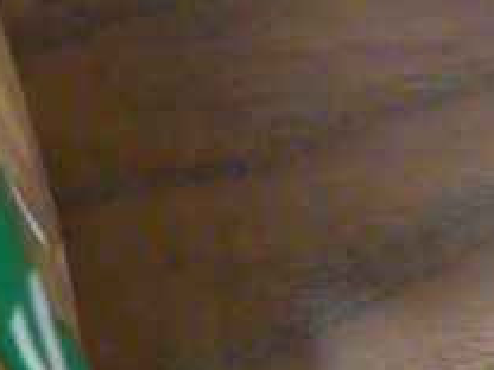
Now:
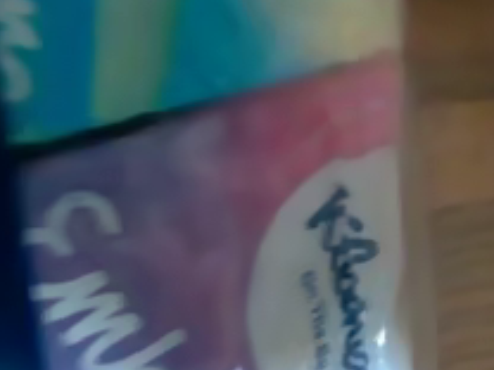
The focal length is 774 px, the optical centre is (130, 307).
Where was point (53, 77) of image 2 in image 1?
out of view
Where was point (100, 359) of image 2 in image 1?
out of view
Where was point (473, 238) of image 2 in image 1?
out of view
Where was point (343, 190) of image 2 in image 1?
out of view
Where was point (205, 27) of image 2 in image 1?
out of view
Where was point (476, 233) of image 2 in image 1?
out of view
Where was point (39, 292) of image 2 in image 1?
out of view
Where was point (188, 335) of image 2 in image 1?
out of view
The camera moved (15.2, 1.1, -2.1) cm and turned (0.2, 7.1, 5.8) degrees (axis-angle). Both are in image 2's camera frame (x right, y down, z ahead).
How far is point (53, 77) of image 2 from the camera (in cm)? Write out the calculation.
Match in image 1: out of view, so can't triangulate
Depth by eye ≈ 7.4 cm
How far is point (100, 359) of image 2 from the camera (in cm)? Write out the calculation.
Match in image 1: out of view, so can't triangulate
Depth by eye ≈ 8.4 cm
